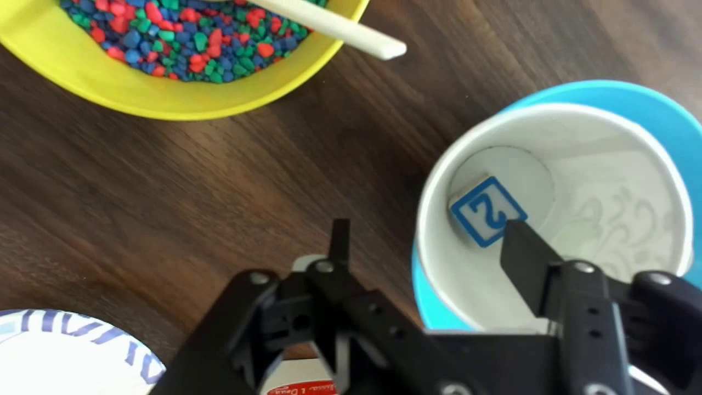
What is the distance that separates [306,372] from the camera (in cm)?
27.4

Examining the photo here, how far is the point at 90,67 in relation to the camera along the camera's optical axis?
17.7cm

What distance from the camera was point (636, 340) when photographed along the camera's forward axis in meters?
0.115

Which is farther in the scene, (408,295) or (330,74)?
(408,295)

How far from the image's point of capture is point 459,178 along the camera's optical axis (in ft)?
0.826

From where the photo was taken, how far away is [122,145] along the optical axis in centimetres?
23.6

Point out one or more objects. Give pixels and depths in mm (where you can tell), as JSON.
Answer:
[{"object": "block", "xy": [487, 212], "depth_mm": 242}, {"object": "paper cup", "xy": [581, 198]}, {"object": "blue bowl", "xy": [652, 113]}]

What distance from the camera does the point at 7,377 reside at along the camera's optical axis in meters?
0.254

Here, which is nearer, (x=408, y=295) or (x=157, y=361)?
(x=157, y=361)

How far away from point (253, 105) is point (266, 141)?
7.1 cm

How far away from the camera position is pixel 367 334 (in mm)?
86

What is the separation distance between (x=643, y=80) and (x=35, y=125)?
37.3 cm

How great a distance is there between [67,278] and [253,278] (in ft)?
0.687

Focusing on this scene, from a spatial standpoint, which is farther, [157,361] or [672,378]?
[157,361]

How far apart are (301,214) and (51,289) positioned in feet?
0.539

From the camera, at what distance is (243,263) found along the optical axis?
0.264 m

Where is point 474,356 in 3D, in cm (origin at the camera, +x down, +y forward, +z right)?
(3.4, 8.8, 2.6)

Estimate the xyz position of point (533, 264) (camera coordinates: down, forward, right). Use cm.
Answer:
(2.3, 14.0, 6.2)
